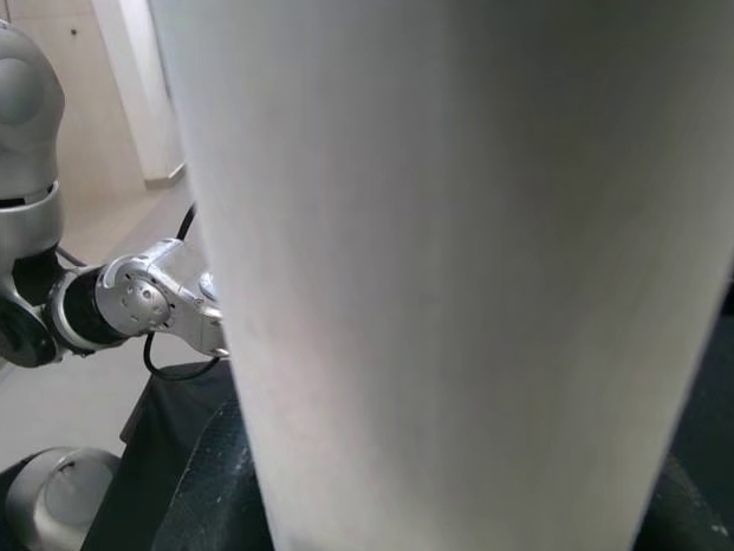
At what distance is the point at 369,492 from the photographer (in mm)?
61

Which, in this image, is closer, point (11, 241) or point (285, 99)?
point (285, 99)

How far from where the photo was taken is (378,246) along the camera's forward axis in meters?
0.048

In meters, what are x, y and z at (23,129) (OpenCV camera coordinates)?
(-0.196, -0.083, 0.271)

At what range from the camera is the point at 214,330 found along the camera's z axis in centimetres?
30.9

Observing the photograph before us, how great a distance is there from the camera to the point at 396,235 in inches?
1.85

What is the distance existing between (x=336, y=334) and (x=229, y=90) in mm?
27

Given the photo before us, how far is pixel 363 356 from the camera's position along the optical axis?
0.174 ft

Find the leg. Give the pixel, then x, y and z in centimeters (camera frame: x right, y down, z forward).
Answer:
[458,263], at (0.9, -0.1, 4.7)

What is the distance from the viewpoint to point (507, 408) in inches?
2.09

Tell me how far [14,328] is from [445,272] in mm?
382

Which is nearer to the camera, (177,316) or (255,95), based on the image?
(255,95)

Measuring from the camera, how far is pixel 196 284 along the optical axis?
1.037 feet

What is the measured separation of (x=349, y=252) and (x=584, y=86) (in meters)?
0.026

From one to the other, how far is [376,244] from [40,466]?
0.427m

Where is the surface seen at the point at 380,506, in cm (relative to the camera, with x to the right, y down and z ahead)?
(0.2, 2.9, 6.1)

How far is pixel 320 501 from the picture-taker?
0.207 feet
